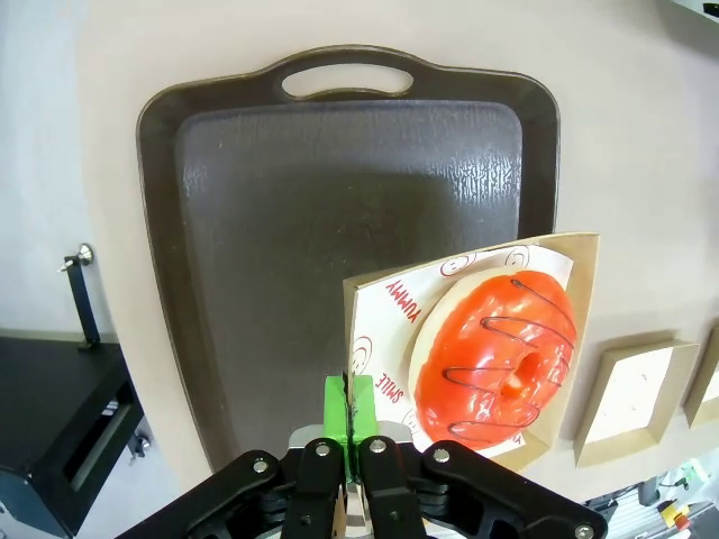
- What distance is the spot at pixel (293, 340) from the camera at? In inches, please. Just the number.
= 12.5
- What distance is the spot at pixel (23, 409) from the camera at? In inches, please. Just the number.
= 32.1
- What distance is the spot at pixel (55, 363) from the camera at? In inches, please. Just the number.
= 41.5
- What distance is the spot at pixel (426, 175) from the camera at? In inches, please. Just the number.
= 10.9
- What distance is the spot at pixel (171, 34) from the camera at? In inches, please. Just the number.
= 9.2
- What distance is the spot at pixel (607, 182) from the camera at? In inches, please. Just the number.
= 11.1
